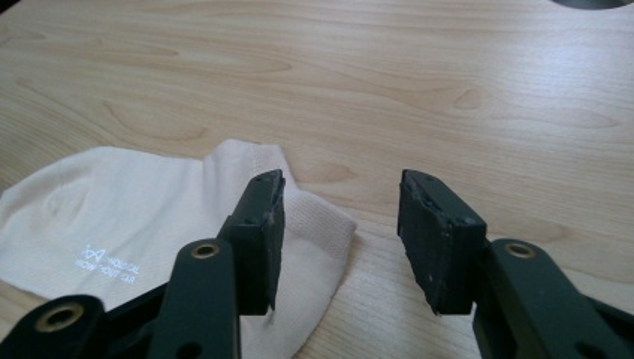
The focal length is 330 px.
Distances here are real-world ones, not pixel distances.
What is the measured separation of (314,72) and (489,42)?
0.322 feet

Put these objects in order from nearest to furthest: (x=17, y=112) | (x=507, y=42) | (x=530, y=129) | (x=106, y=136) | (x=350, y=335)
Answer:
1. (x=350, y=335)
2. (x=530, y=129)
3. (x=507, y=42)
4. (x=106, y=136)
5. (x=17, y=112)

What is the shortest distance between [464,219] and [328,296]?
6.8 centimetres

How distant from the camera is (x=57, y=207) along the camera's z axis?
0.574 ft

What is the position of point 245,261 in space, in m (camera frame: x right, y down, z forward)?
(-0.016, 0.018, 0.072)

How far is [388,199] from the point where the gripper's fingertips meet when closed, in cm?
3.4

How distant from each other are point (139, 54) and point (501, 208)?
26.9 centimetres

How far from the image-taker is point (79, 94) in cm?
23.9

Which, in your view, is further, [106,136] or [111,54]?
[111,54]

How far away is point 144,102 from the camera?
8.51 inches

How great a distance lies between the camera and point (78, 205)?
0.172 m

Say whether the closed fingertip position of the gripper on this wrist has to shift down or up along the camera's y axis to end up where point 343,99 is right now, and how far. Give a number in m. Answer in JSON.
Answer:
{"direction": "up", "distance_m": 0.050}

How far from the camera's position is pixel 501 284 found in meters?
0.062

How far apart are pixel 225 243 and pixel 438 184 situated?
5.8 cm

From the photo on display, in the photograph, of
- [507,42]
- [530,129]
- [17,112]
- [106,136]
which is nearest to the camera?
[530,129]

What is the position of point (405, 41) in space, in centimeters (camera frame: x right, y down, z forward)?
(5.3, -8.2, 19.2)

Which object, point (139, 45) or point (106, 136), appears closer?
point (106, 136)

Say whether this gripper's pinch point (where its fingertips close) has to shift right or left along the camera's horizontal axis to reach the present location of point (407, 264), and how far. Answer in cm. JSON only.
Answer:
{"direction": "right", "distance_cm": 2.5}

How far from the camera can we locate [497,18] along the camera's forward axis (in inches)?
7.34

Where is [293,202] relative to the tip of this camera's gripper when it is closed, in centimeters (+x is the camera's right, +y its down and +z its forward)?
(-1.8, 0.3, 2.0)

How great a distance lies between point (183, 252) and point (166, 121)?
0.155m

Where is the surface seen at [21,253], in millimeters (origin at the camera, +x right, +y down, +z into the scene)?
(-149, 38, 163)

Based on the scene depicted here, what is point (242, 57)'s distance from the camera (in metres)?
0.220

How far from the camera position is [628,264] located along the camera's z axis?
0.107 metres

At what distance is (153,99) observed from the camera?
0.709 ft
